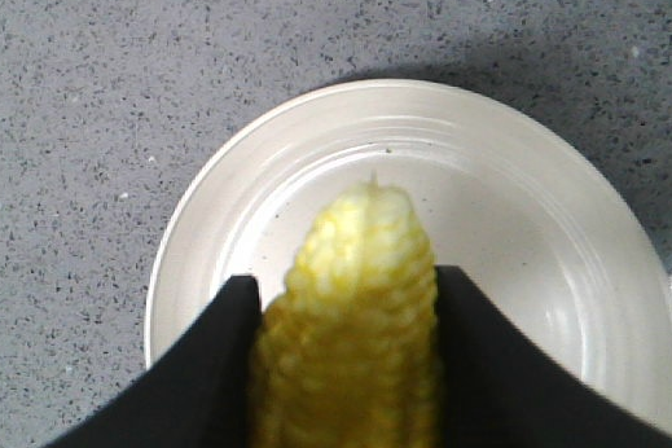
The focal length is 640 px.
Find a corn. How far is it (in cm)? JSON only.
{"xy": [345, 383], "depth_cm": 9.9}
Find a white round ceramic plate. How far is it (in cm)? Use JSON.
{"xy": [517, 211], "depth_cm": 22.6}
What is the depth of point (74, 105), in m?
0.297
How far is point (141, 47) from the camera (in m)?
0.288
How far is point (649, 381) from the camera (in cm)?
20.5
